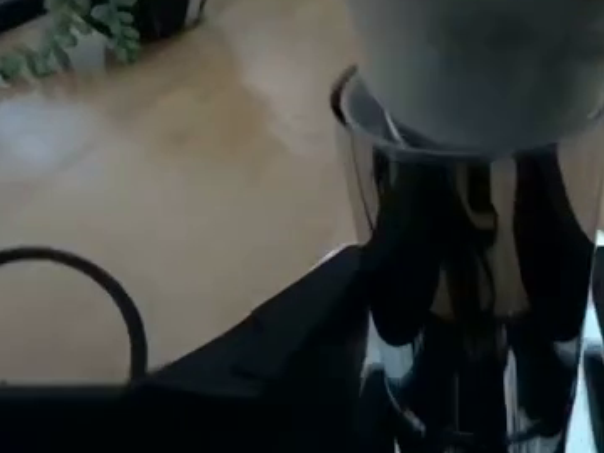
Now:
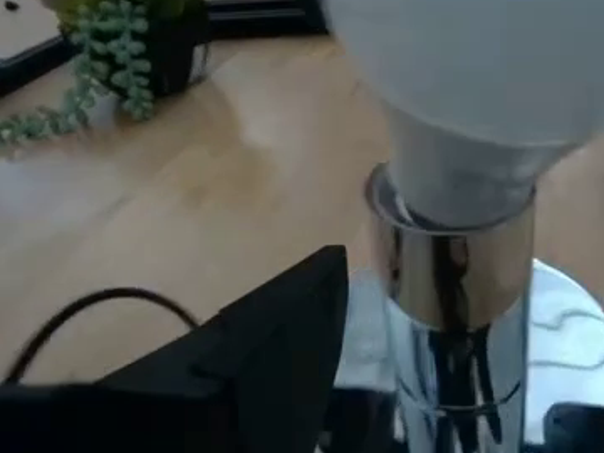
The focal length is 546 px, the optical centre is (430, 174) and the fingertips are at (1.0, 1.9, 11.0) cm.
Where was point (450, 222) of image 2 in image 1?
[460, 140]
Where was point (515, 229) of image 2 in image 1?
[573, 159]
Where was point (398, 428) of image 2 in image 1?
out of view
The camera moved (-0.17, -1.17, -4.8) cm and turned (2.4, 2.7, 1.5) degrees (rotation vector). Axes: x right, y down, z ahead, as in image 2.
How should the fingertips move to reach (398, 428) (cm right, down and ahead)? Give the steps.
Same point in image 1: out of view, so can't triangulate
Depth ≈ 14.3 cm
Right of the camera = (x - centre x) · depth / focal length = (398 - 430) · 14.3 / 546 = -0.8 cm
Down from the camera = (y - centre y) · depth / focal length = (428 - 174) · 14.3 / 546 = 6.7 cm
Offset = (right, down, depth) - fingertips = (-0.8, 6.7, 14.3) - (1.0, 1.9, 11.0) = (-1.8, 4.8, 3.3) cm
If I closed now, would that point be between the fingertips? no
